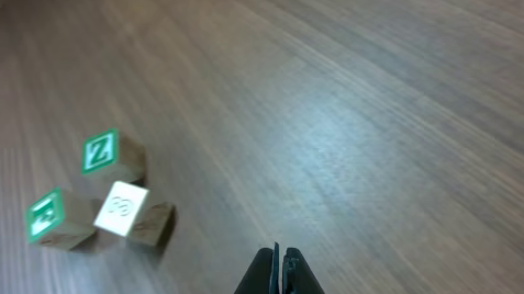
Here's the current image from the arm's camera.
> I'd like to know the width of the pale whitish block at x=133, y=215. [centimeters]
I'd estimate 4.0 centimeters.
> depth of the green-faced cube at x=113, y=158
[centimeters]
24.1 centimeters.
> How far is the pale whitish block at x=133, y=215 away from the green-faced cube at x=113, y=158 in centimeters?
Approximately 4.9 centimeters.
